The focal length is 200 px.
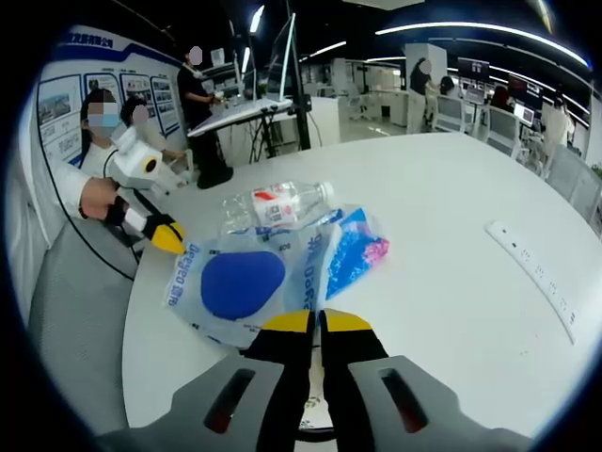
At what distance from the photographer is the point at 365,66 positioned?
375.3cm

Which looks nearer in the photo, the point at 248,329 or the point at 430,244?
the point at 248,329

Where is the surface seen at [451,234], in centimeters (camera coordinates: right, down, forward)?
(20.3, 2.2, 23.5)

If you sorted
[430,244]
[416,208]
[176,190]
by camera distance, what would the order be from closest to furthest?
[430,244], [416,208], [176,190]

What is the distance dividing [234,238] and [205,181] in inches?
11.62

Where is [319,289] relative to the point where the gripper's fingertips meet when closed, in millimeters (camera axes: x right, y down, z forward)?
(-6, -7, 6)

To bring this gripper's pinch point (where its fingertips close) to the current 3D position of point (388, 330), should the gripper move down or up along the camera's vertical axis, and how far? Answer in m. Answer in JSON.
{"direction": "down", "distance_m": 0.049}

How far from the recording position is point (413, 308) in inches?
6.63

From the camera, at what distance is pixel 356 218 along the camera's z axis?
241 mm

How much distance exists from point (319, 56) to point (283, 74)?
196.68 inches

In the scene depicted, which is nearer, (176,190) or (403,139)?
(176,190)

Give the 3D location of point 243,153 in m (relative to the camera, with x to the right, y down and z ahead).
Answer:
(-0.622, -0.608, 1.679)

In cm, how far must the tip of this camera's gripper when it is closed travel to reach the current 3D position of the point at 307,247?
5.5

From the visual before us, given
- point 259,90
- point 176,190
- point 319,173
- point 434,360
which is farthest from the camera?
point 259,90

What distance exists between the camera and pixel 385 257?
8.89 inches

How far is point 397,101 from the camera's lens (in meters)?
3.144

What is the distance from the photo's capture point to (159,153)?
21.9 centimetres

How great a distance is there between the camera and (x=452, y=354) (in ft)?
0.380

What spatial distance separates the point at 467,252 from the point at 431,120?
11.074ft

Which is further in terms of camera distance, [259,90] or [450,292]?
[259,90]

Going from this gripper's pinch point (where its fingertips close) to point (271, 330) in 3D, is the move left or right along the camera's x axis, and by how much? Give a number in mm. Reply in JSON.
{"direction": "left", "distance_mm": 29}

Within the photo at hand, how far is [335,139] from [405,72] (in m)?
3.834

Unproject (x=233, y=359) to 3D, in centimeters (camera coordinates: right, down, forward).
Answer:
(-2.7, 4.9, 5.3)

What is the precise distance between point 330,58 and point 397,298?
17.893 feet

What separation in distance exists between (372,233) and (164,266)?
31.2cm

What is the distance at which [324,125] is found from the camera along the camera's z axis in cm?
178.3

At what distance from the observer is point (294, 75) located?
0.502 meters
